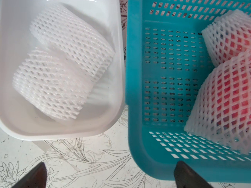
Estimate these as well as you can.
Question: Would moving the gripper 20 cm in its pointing direction leave it still before the netted apples at (233, 95)? Yes or no?
Answer: No.

Question: For the netted apples at (233, 95), what's the left/right correction for the gripper? Reply in plain English.
Answer: Best guess: 15.6 cm to the right.

Question: For alignment with the netted apples at (233, 95), how much vertical motion in the tool frame does the gripper need? Reply in plain English.
Answer: 1.4 cm up in the tool frame.

